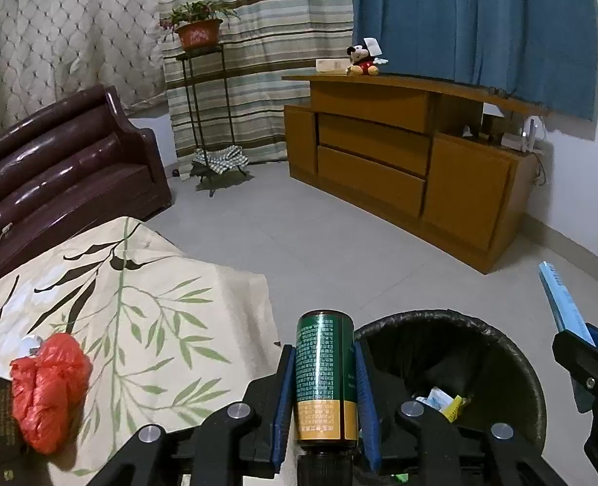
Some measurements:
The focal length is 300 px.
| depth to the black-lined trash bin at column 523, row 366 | 225 mm. |
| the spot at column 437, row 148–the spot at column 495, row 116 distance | 377 mm. |
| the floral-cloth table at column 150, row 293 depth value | 230 mm. |
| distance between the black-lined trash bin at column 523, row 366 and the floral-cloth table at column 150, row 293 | 371 mm. |
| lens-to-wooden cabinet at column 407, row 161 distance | 1139 mm. |
